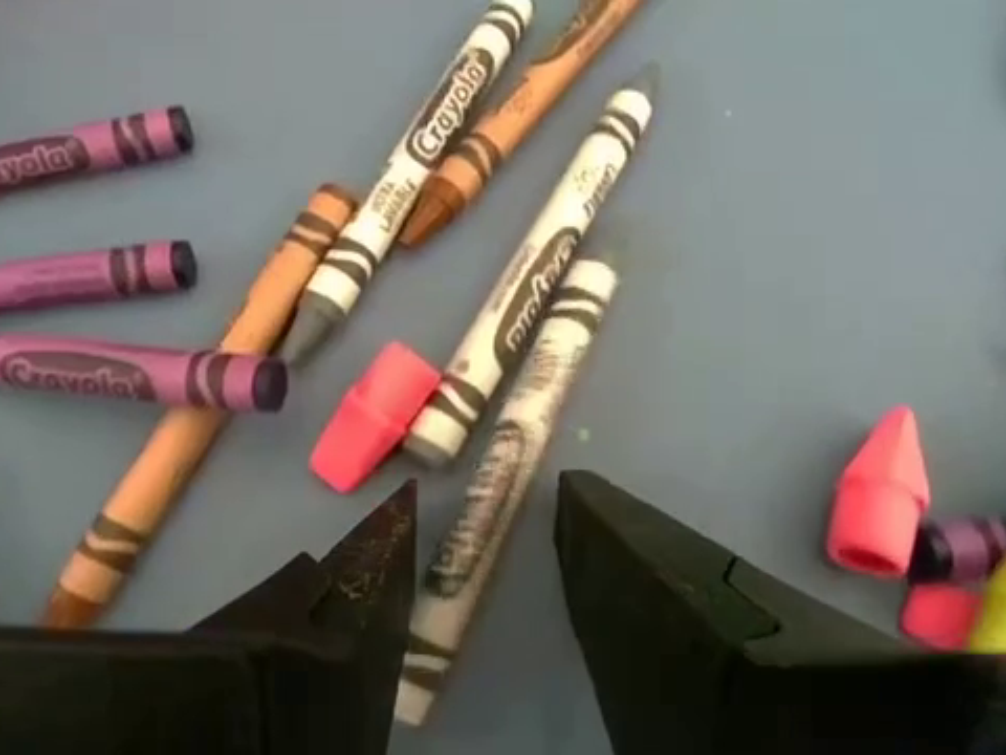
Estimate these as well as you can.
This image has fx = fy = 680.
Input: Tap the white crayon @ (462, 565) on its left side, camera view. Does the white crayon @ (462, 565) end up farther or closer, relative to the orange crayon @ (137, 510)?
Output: farther
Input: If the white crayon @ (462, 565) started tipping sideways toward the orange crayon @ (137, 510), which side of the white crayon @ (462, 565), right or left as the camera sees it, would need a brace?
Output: left
